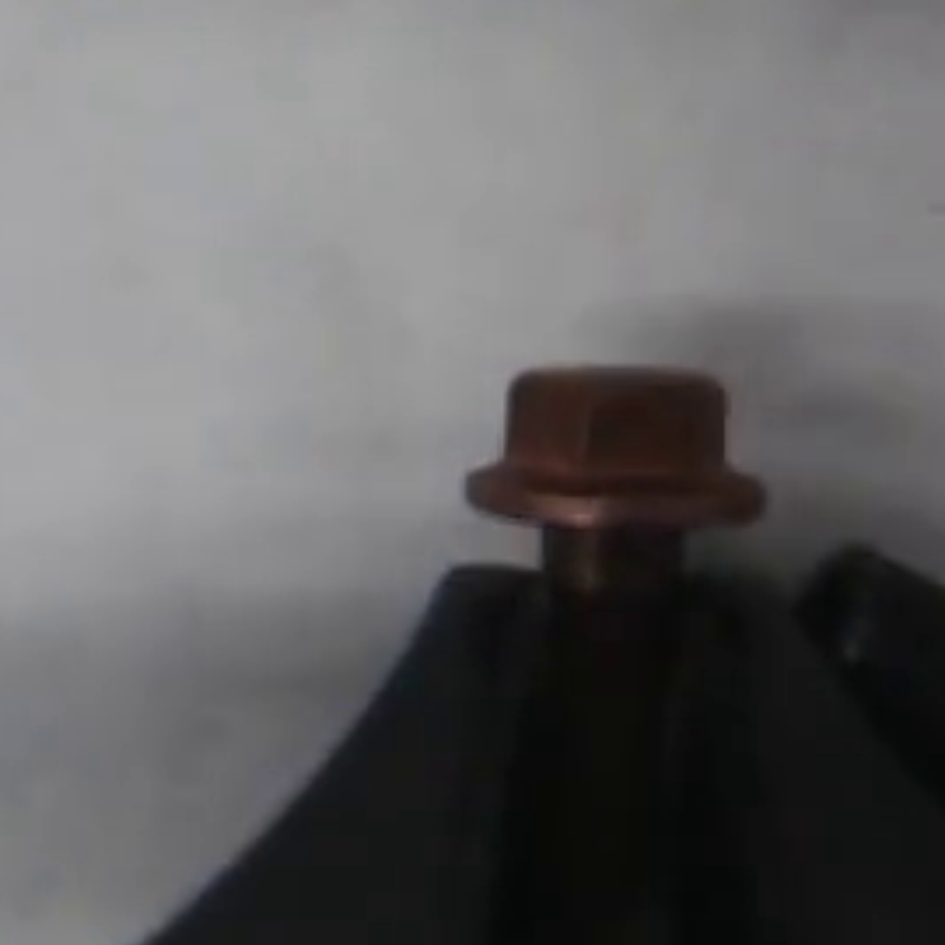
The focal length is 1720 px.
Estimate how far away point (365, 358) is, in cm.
13.1
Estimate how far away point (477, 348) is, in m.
0.131
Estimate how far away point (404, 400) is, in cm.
13.1
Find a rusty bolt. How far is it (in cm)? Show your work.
Position in the image: (610, 446)
Edges: (616, 369), (616, 526)
Apparent span = 526 − 369 = 157 px
Actual span ≈ 1.0 cm
Depth = focal length × actual span / apparent span = 1720 × 1.0 / 157 = 11.0 cm
